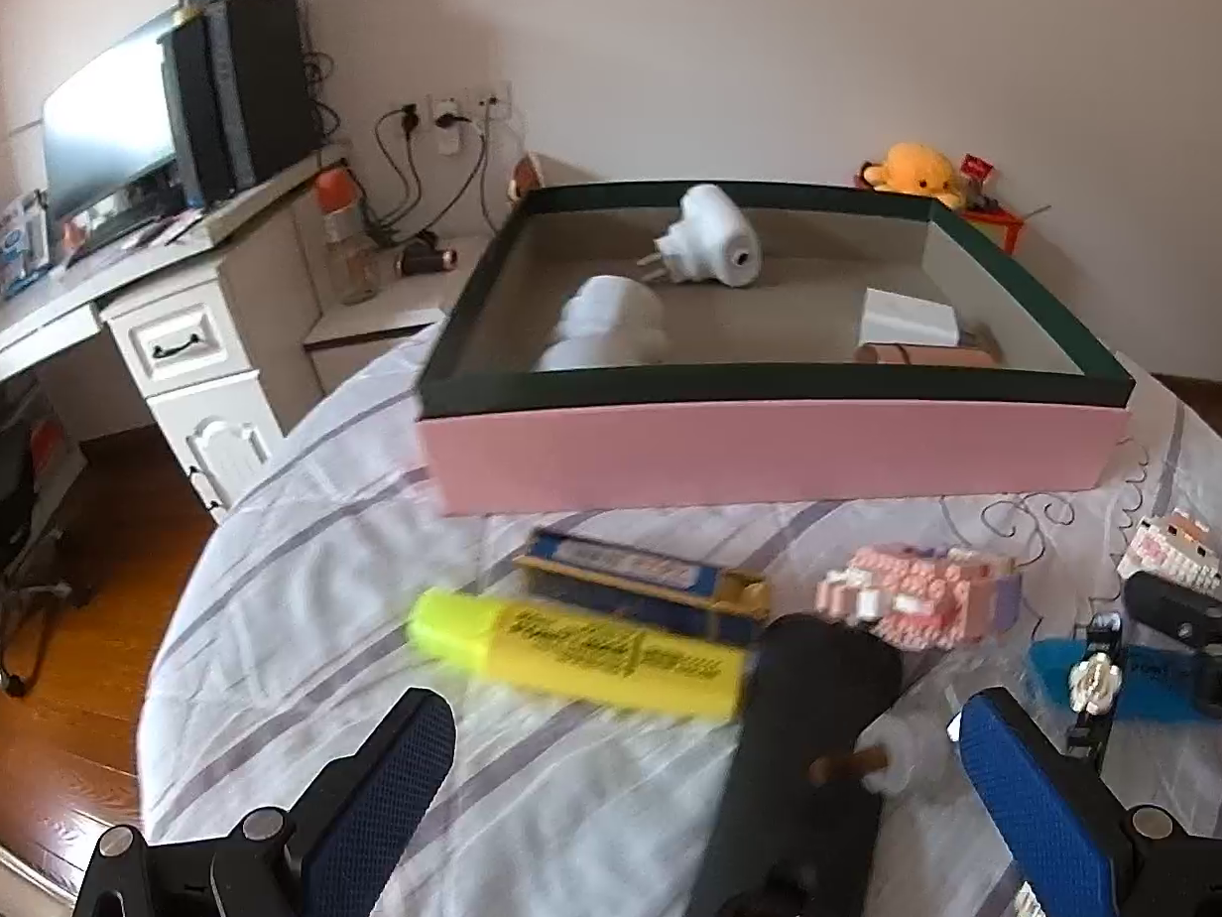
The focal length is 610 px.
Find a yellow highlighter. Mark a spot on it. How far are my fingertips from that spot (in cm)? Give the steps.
Where the fingertips would meet: at (699, 676), depth ~ 13.1 cm
Yellow highlighter: at (531, 645), depth ~ 16.7 cm
Ahead = object depth - fingertip depth = 16.7 - 13.1 = 3.6 cm
Right of the fingertips ~ -4.8 cm
Down from the fingertips ~ 0.2 cm
Straight-line distance = sqrt(ahead**2 + right**2 + down**2) = sqrt(3.6**2 + (-4.8)**2 + 0.2**2) = 6.0 cm
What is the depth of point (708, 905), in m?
0.119
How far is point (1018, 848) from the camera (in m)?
0.076
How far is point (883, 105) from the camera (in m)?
1.036
